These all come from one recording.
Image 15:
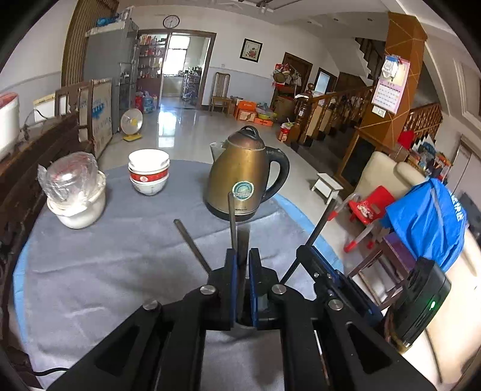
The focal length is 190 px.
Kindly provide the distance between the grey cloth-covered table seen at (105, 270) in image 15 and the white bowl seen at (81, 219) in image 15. ~14.5 centimeters
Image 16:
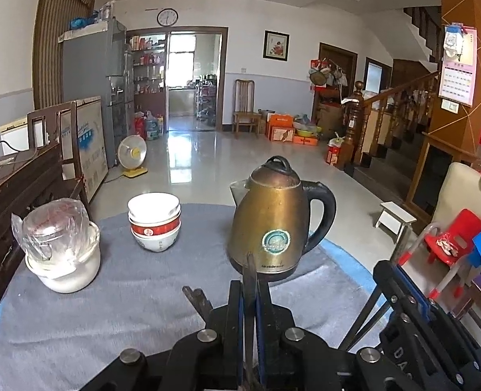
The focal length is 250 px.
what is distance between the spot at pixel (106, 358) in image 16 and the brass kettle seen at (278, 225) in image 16 ~37.5 centimeters
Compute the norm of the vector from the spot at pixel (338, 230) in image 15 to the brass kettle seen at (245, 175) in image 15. ~148.5 centimeters
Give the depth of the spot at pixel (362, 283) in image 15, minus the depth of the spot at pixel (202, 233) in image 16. 48.6 centimeters
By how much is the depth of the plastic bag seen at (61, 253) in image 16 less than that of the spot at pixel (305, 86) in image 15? 380.9 centimeters
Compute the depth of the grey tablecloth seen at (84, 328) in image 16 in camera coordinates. ~32.1 centimeters
